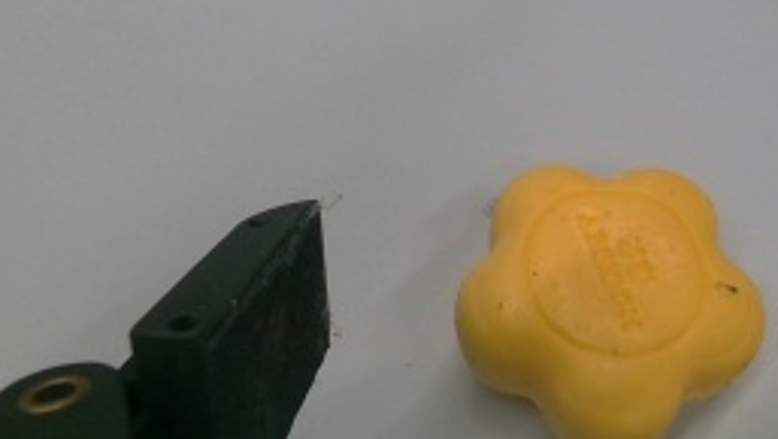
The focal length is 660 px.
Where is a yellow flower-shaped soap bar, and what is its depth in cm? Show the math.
Position in the image: (609, 313)
Opposite edges: (502, 196), (701, 395)
Size in pixels = sqrt((701 - 502)^2 + (395 - 196)^2) = 281 px
Physical size ≈ 5.9 cm
Depth = focal length * physical size / size in pixels = 660 * 5.9 / 281 = 13.9 cm
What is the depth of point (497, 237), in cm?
14.6
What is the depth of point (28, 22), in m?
0.22
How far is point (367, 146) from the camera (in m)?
0.19
